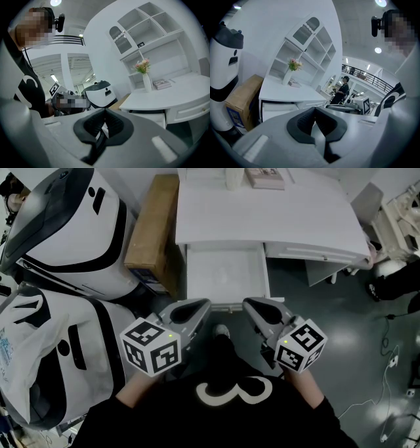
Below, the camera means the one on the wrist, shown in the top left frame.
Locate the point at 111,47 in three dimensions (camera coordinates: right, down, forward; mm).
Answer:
(148, -901, 1039)

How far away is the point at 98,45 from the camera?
51.70 inches

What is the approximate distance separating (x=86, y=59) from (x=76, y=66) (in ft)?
2.560

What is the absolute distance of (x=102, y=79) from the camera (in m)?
1.538

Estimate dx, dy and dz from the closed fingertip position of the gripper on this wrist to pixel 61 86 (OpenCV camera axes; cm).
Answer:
(-16.7, -4.5, 5.3)

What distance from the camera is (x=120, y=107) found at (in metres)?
0.440

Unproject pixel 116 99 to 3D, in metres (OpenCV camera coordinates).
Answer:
(0.252, 0.347, 1.059)

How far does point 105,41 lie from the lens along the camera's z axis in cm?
109.1

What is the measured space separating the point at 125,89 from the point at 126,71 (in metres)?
0.499

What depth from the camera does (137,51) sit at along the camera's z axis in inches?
19.57

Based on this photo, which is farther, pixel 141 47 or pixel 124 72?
pixel 124 72

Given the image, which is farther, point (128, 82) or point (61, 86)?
point (128, 82)

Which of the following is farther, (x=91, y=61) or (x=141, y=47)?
(x=91, y=61)

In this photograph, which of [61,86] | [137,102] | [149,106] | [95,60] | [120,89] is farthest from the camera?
[95,60]

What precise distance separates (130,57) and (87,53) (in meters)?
1.868

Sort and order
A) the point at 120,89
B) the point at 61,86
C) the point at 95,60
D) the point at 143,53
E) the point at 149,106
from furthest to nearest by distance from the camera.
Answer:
1. the point at 95,60
2. the point at 120,89
3. the point at 143,53
4. the point at 149,106
5. the point at 61,86

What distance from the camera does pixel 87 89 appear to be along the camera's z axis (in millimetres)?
893

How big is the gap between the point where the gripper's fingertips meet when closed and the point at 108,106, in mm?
830

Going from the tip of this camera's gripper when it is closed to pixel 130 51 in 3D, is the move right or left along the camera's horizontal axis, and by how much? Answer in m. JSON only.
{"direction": "right", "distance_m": 0.341}

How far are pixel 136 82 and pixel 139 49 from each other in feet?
1.839

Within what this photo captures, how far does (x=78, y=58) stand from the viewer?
2181 mm

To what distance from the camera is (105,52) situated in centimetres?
119.6

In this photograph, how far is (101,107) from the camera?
2.569 feet

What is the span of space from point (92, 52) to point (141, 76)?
1.751m

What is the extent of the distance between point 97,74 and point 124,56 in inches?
46.94

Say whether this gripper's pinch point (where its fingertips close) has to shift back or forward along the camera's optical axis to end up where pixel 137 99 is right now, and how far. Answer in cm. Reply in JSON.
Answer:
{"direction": "forward", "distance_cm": 33.6}

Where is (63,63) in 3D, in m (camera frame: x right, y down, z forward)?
(-1.282, -0.631, 1.188)
